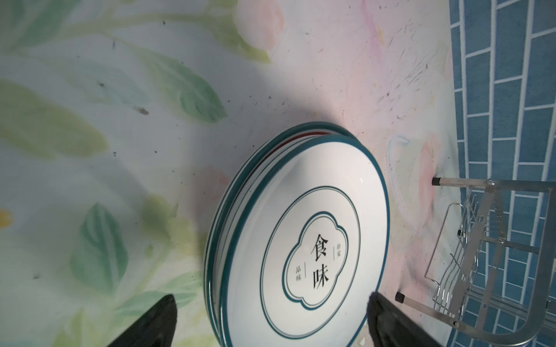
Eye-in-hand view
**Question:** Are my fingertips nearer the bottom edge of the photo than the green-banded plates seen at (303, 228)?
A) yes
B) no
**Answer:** A)

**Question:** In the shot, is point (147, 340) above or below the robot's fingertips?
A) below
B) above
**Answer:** A)

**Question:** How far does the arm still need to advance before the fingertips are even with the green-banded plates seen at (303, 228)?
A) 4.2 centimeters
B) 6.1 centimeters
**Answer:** B)

